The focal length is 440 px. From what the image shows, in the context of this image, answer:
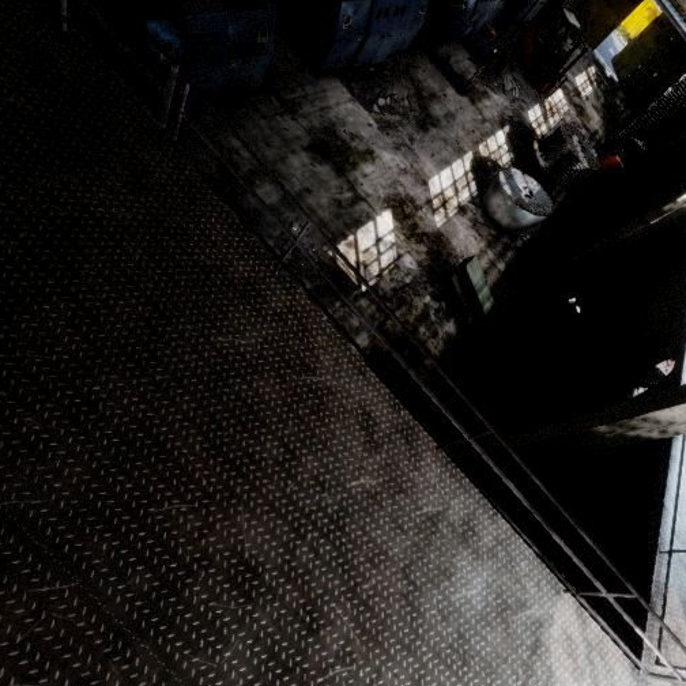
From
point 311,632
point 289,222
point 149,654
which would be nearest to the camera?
point 149,654

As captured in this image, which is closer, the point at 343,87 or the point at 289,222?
the point at 289,222

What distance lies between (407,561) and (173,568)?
5.66 ft

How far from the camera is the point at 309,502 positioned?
307 cm

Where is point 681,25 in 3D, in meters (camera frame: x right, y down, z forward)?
(18.81, -17.60, 25.37)

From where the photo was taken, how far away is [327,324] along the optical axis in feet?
12.5

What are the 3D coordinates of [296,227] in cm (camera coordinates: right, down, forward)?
(-103, -249, 971)

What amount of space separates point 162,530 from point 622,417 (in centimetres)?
655

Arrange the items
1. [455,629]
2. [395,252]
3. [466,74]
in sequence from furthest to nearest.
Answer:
1. [466,74]
2. [395,252]
3. [455,629]

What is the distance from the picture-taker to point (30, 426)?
7.98 ft

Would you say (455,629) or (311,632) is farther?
(455,629)

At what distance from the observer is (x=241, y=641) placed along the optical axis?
2494 millimetres

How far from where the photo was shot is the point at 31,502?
2288mm

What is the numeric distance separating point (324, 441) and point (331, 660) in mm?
1438

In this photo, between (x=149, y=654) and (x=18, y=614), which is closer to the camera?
(x=18, y=614)

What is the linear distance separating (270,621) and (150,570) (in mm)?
803

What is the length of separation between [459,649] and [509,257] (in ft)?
41.5

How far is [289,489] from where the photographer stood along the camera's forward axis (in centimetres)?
303

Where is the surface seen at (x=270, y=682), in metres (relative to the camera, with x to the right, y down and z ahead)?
(-0.44, 2.03, 2.48)

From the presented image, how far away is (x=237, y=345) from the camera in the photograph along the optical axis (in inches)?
130

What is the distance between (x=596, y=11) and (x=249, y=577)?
38305 millimetres

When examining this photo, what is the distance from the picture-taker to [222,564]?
262 cm

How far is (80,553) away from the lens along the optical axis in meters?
2.30
